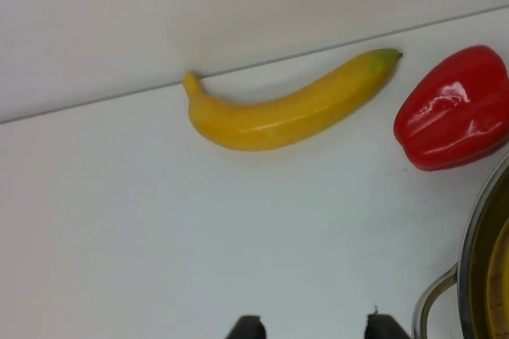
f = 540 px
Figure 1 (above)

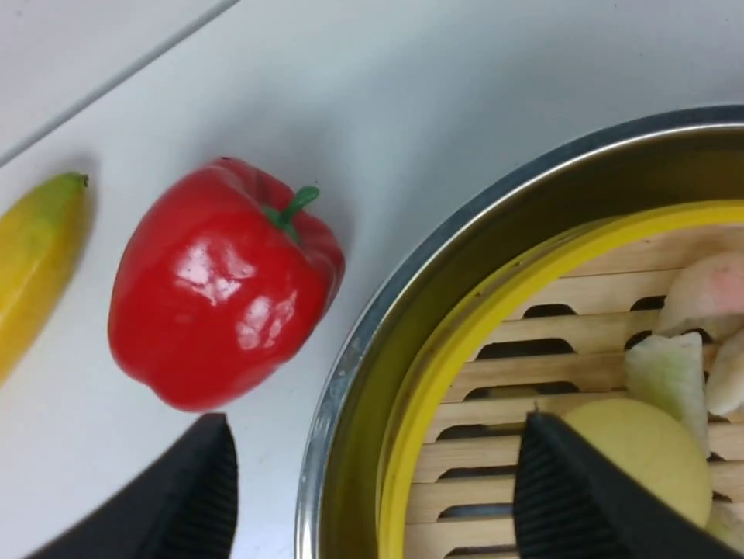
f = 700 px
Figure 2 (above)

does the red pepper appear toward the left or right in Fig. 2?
left

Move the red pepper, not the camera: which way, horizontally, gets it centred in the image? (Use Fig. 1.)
left

